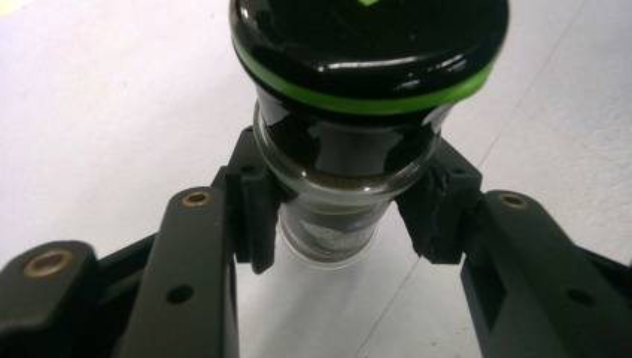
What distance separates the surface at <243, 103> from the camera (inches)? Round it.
8 in
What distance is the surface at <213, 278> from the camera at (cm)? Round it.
5 cm
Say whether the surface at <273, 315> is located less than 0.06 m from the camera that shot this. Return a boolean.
False
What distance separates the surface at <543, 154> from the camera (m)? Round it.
0.19 m
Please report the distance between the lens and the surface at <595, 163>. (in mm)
190 mm
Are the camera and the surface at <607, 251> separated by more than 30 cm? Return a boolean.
False
